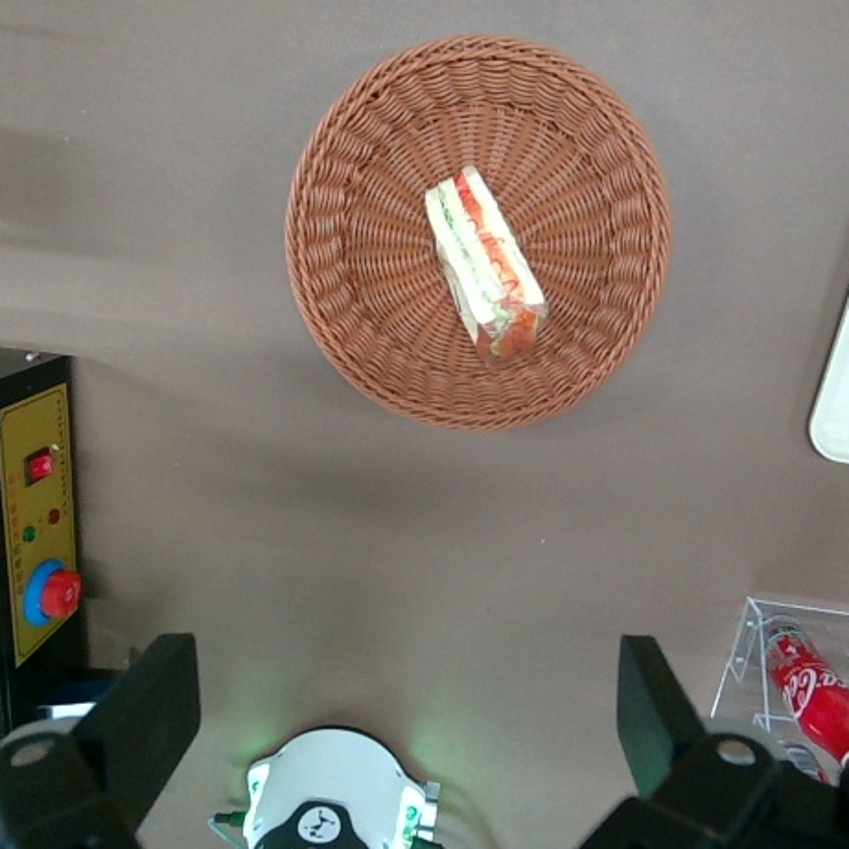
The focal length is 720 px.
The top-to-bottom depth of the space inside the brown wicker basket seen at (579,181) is 1.8 inches.
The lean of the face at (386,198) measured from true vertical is 87 deg.
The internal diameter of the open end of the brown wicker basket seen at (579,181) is 10.9 inches.
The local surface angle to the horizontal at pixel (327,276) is 60 deg.
